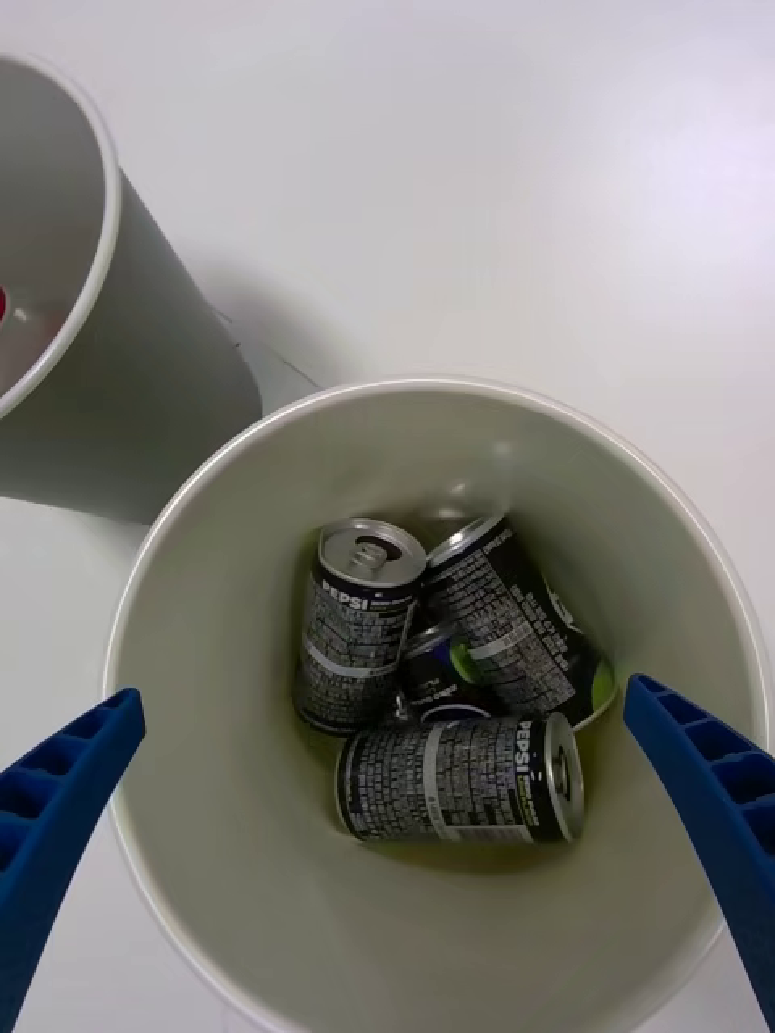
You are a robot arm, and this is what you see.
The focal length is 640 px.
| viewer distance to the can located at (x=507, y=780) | 26.2 cm |
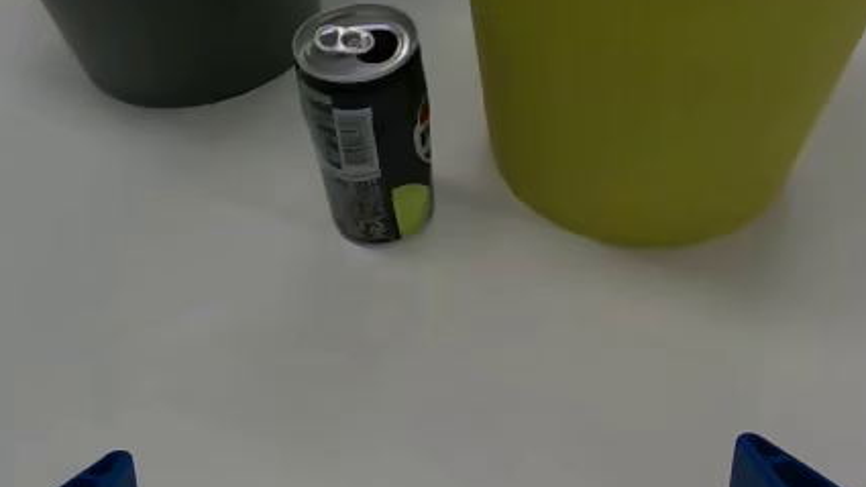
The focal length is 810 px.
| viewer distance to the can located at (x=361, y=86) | 31.5 cm |
